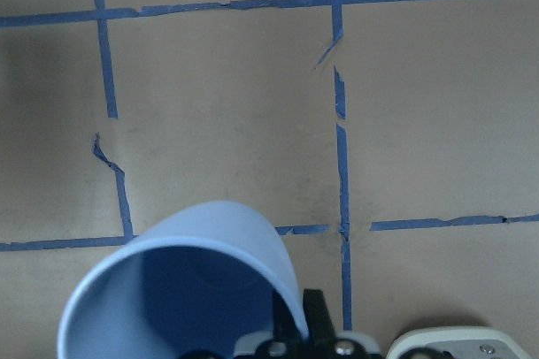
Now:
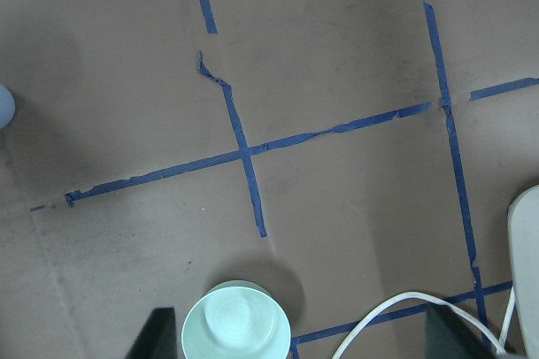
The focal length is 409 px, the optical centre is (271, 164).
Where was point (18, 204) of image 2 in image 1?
out of view
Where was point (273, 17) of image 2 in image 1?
[178, 112]
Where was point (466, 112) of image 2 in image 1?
[364, 242]
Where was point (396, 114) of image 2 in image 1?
[291, 230]
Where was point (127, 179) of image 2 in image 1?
[8, 243]
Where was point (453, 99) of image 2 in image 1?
[352, 226]
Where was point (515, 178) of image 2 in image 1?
[405, 315]
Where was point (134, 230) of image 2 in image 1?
[8, 293]
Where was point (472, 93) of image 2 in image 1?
[373, 223]
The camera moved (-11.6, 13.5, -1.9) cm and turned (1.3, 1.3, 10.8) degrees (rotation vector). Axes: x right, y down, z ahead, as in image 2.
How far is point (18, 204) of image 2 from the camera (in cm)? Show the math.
In image 1: out of view, so can't triangulate
Depth by eye ≈ 45.7 cm
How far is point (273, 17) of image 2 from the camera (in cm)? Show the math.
In image 1: (178, 112)
Lens distortion: small
Without the rotation = (178, 112) rotated by (-1.3, -1.3, -10.8) degrees = (161, 140)
Shift in y = 140 − 17 = 123 px
Pixels from centre = 140 − 164 = -24 px
Depth = (focal length × move down − pixels from centre × move ahead) ÷ shift = (409 × 13.5 − (-24) × (-1.9)) ÷ 123 = (5521.5 − 45.6) ÷ 123 = 5475.9 ÷ 123 = 44.5 cm
